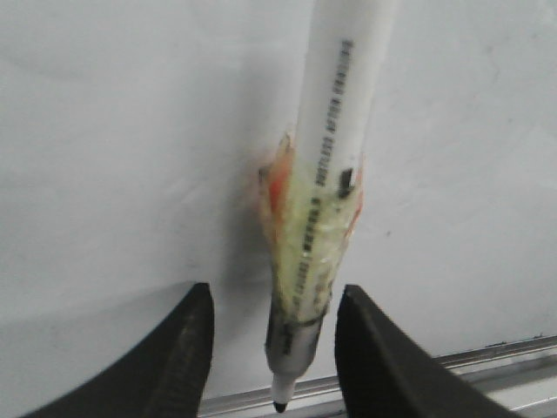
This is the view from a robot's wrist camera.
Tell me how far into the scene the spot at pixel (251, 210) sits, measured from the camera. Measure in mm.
The spot at pixel (251, 210) sits about 107 millimeters away.
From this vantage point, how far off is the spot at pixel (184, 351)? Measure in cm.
8.0 centimeters or so.
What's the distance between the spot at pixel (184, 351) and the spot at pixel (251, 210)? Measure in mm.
38 millimeters
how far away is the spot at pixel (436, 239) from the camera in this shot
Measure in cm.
I'd say 13.7 centimeters.
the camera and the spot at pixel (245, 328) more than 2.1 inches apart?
yes
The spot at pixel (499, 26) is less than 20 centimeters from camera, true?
yes
